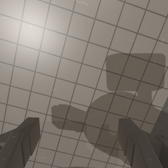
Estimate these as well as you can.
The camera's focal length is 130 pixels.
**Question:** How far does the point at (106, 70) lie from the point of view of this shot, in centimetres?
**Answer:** Its depth is about 14.2 cm.

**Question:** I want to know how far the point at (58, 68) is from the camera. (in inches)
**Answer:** About 5.5 in.

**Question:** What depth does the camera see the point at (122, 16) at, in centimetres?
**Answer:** 13.0 cm, roughly.

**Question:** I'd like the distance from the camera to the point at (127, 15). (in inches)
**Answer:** It's 5.1 in away.

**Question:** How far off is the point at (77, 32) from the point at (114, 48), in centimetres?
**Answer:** Roughly 4.1 cm.

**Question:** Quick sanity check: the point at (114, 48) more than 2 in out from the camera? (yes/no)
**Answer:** Yes.

